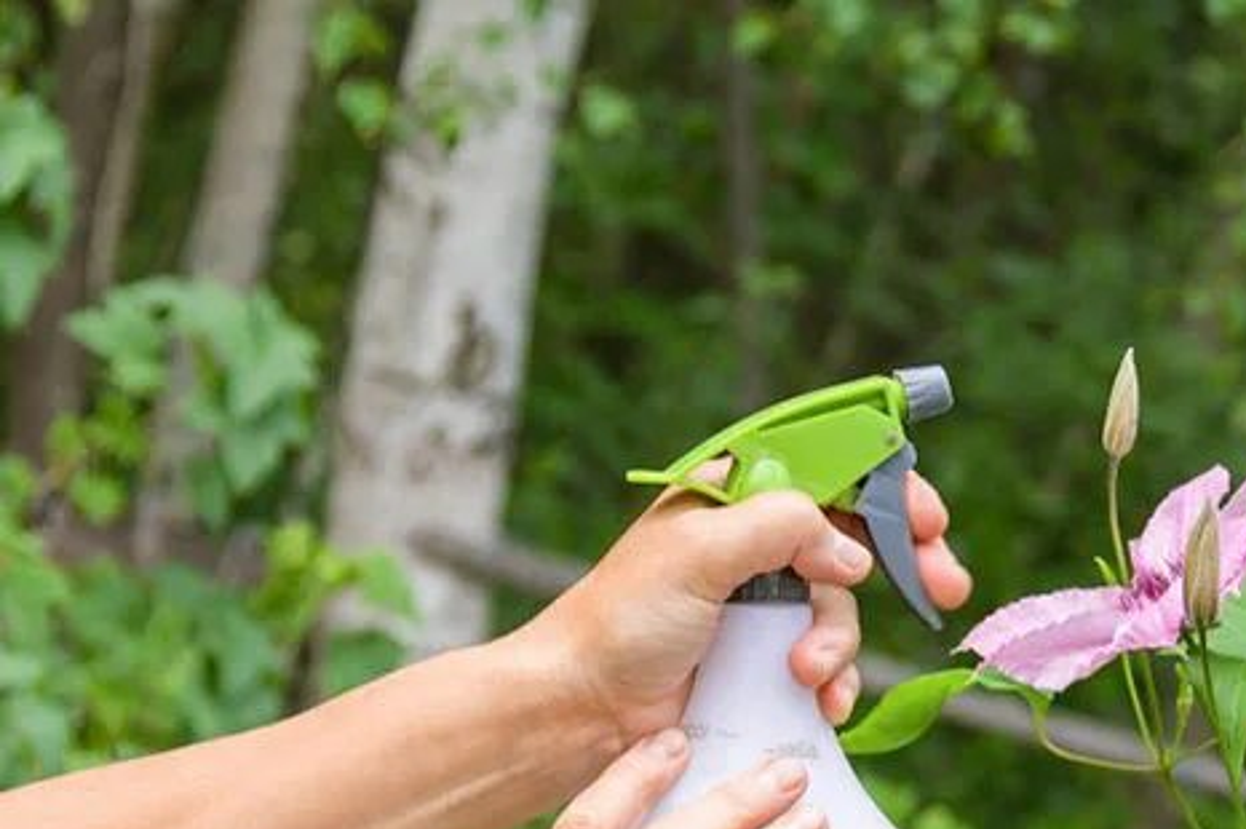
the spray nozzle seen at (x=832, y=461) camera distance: 1.48 m
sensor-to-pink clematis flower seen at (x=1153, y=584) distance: 1.44 m
